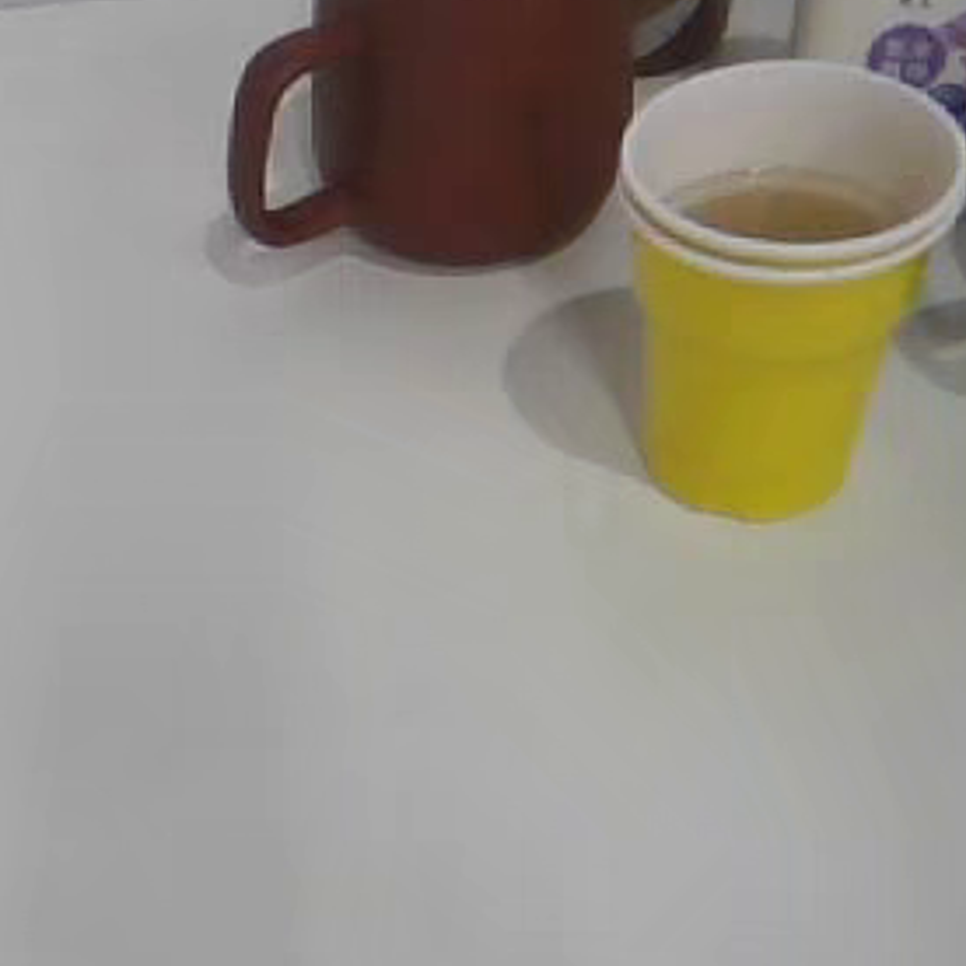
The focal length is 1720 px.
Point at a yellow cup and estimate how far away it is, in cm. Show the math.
Location: (761, 330)
Edges: (796, 64), (796, 516)
Apparent size = 516 - 64 = 452 px
Physical size ≈ 9.9 cm
Distance = focal length * physical size / apparent size = 1720 * 9.9 / 452 = 37.7 cm
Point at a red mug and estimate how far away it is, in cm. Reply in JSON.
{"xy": [474, 64], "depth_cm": 43.8}
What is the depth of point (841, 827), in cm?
34.5
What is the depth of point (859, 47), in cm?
45.1
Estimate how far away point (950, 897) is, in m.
0.332
